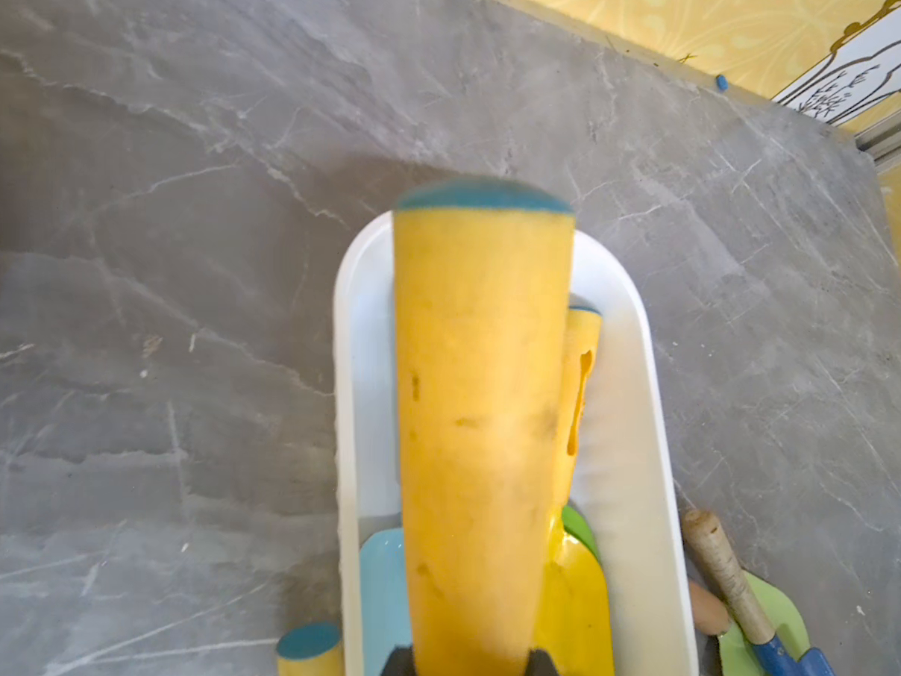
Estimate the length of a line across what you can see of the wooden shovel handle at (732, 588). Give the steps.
Real span ~ 9.5 cm
Edges: (692, 510), (761, 644)
Span in pixels = sqrt((761 - 692)**2 + (644 - 510)**2) = 151 px
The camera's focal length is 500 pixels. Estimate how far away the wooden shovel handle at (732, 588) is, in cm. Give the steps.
Distance = focal length * real span / span in pixels = 500 * 9.5 / 151 = 31.5 cm
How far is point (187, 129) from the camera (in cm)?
24.6
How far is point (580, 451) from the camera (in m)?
0.30
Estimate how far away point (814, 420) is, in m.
0.42
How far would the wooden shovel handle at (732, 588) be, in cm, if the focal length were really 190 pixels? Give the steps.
Distance = focal length * real span / span in pixels = 190 * 9.5 / 151 = 12.0 cm
